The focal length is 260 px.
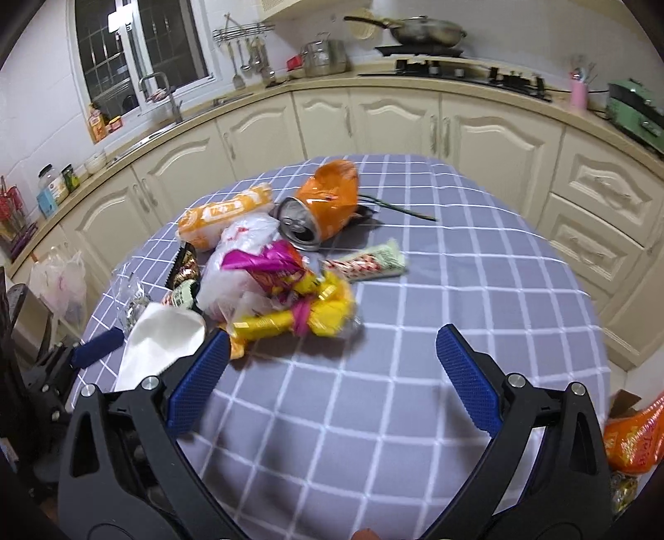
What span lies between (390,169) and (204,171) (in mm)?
999

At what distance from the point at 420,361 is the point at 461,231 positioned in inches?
5.54

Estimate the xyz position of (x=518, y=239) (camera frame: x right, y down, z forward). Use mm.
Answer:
(184, -18, 206)

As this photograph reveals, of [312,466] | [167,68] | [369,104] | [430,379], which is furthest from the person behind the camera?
[167,68]

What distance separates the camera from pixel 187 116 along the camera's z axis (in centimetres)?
120.8

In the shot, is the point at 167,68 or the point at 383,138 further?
the point at 167,68

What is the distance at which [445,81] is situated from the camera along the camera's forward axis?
604 mm

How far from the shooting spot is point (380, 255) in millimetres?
213

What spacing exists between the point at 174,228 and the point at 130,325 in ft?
0.625

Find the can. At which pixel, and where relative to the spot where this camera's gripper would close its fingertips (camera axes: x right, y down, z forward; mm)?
[327, 207], offset (-6, -79, 86)

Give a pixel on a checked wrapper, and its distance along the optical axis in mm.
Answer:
(365, 261), 212 mm

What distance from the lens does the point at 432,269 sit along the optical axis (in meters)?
0.203

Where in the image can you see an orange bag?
[635,435]

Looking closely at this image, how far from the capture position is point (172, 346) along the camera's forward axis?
0.151m

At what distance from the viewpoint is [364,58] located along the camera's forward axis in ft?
4.126

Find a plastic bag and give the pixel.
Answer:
[62,283]

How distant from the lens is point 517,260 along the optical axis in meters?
0.189

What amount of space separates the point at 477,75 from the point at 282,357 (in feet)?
3.627

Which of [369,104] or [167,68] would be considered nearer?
[369,104]

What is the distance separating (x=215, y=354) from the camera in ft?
0.310

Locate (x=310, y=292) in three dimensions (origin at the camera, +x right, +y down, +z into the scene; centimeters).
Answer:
(-1.5, 2.3, 16.4)
